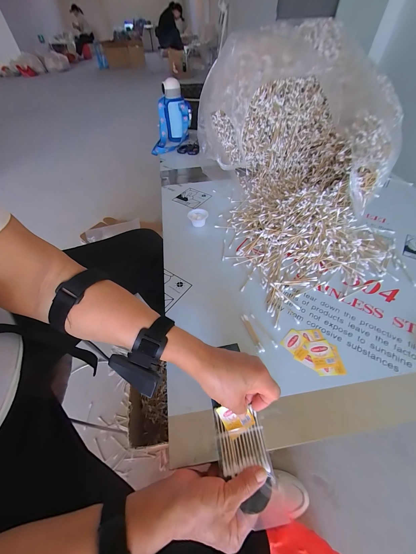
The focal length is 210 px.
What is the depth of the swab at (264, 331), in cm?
38.1
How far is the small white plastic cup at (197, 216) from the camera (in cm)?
57.8
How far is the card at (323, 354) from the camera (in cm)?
35.2
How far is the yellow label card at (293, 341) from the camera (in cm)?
36.6
